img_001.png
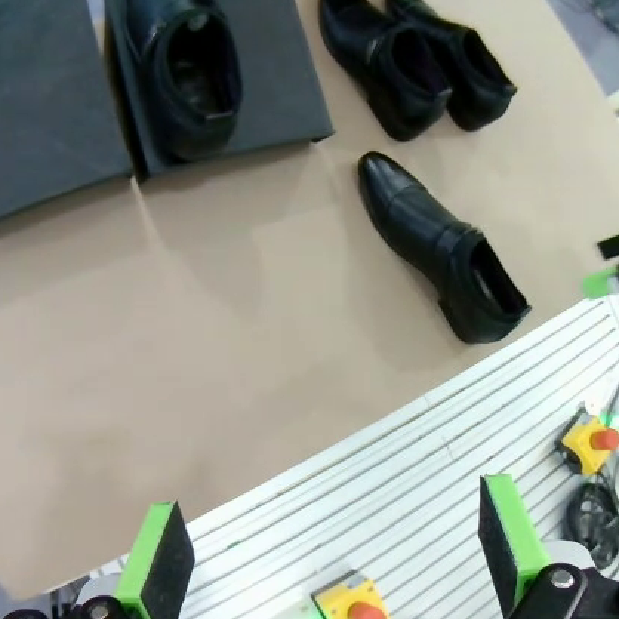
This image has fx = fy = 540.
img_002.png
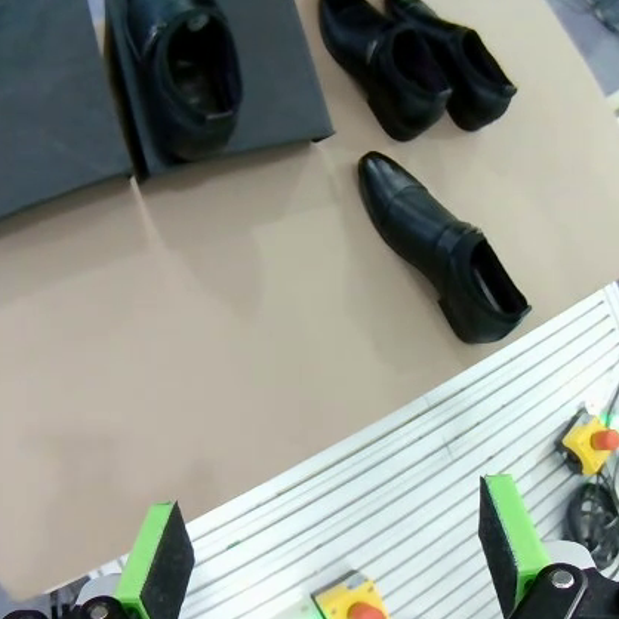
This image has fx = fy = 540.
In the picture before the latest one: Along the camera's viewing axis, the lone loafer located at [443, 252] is 0.581 m out.
